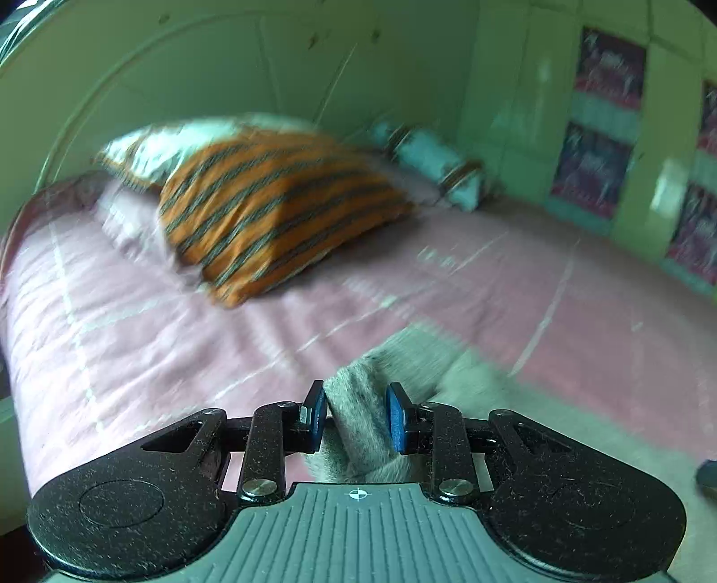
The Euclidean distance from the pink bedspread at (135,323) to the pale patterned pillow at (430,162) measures 74.5 cm.
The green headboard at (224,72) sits 57.2 cm from the camera.
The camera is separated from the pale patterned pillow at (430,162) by 76.3 cm.
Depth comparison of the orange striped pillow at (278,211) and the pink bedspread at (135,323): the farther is the orange striped pillow.
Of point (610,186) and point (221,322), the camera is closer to point (221,322).
